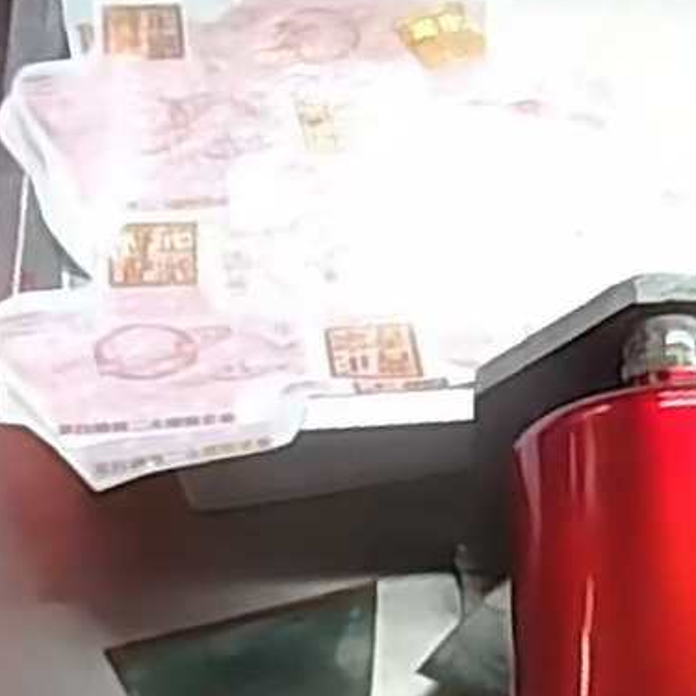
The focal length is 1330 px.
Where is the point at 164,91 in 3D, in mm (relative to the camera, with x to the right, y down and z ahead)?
(-65, -90, 504)

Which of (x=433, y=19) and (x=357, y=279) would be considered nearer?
(x=357, y=279)

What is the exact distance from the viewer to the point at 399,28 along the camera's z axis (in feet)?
1.743

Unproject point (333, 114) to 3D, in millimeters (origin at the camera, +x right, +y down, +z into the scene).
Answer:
(-4, -84, 505)

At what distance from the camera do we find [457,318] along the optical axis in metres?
0.436

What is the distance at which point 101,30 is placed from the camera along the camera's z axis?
0.524 metres

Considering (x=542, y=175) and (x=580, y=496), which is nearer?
(x=580, y=496)

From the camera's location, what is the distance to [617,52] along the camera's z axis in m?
0.520

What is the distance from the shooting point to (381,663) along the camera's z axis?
0.418 metres

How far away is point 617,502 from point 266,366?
0.472ft

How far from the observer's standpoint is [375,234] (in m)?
0.468

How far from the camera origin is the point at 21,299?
430 millimetres

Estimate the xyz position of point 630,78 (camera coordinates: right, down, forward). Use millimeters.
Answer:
(107, -101, 510)

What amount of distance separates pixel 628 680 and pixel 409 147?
0.256 m

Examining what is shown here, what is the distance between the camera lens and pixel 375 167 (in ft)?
1.595

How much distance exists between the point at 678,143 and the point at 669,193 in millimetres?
23

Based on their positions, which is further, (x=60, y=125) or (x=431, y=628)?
(x=60, y=125)

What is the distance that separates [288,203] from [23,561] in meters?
0.150

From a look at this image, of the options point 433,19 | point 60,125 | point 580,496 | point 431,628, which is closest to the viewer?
point 580,496

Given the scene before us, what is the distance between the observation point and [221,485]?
1.455 ft

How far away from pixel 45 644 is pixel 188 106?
0.199m

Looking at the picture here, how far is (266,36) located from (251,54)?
0.034 ft

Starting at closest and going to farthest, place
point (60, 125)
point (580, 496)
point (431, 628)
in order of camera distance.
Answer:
point (580, 496), point (431, 628), point (60, 125)
